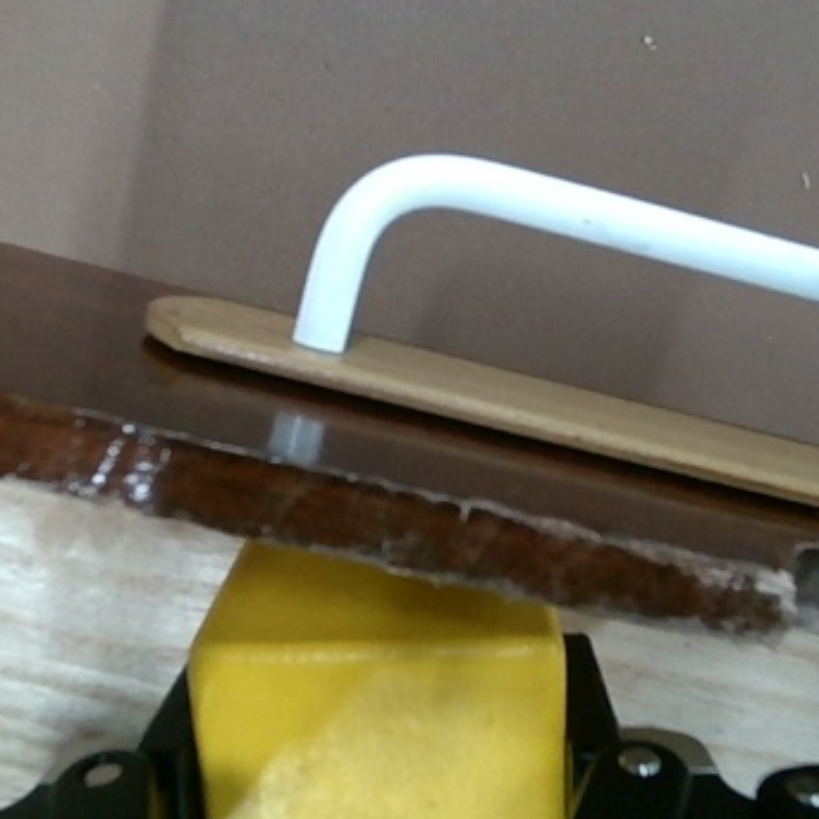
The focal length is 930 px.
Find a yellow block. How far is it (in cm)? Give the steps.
Location: (376, 710)
Edge pixels: (192, 727), (564, 727)
Apparent span = 564 - 192 = 372 px
Real span: about 5.1 cm
Distance = focal length * real span / apparent span = 930 * 5.1 / 372 = 12.8 cm
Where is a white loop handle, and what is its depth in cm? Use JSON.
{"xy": [688, 235], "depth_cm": 12.6}
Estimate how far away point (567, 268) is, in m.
0.273
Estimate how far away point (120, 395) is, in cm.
10.1
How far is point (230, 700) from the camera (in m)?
0.126
